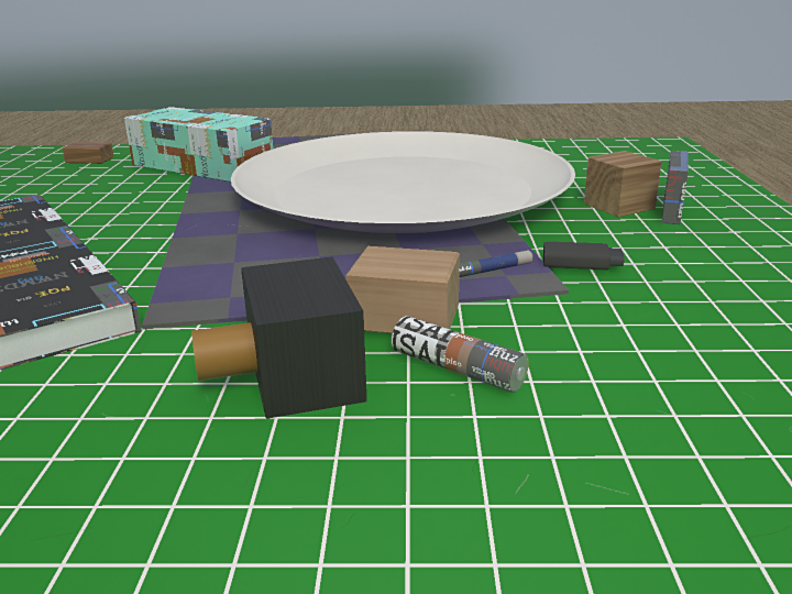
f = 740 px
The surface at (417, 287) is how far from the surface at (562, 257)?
roughly 126 millimeters
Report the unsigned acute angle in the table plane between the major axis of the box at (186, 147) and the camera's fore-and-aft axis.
roughly 59 degrees
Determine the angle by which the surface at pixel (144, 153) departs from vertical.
roughly 0 degrees
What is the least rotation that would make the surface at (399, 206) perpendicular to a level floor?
roughly 90 degrees
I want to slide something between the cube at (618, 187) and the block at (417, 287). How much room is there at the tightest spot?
roughly 201 millimeters
